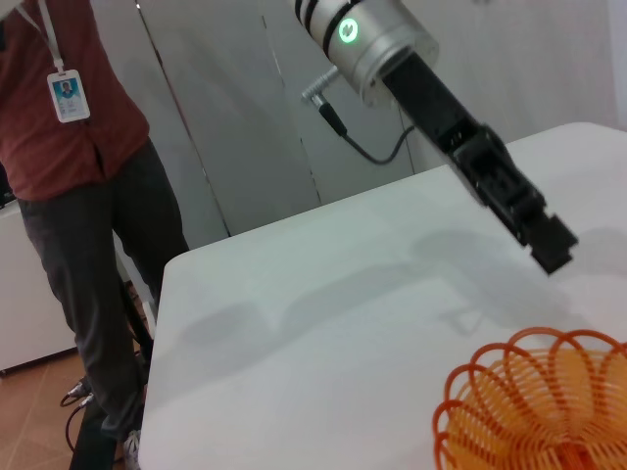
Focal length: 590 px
**What's the depth of the surface at (48,375) in this frame?**
6.7 ft

**Seen from the camera, which is farther off, the surface at (142,17) or the surface at (41,342)?**
The surface at (41,342)

**Estimate depth: the surface at (46,361).**
7.0 ft

**How much distance separates the camera from the surface at (192,285)?**
2.2 ft

**Work out which of the surface at (545,433) and the surface at (34,78) is closer to the camera.**
The surface at (545,433)

**dist the surface at (41,342) to the surface at (545,433)?**
7.0 ft

